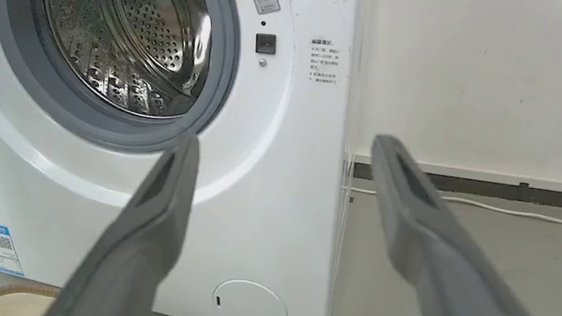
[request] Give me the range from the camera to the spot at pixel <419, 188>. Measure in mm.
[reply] 93 mm
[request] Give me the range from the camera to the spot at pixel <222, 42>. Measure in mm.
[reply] 466 mm
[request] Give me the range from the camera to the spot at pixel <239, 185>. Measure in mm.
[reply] 535 mm
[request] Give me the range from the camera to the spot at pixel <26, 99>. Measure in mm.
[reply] 584 mm
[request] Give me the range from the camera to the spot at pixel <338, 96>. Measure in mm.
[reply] 449 mm
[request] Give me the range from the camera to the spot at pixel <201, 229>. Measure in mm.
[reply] 584 mm
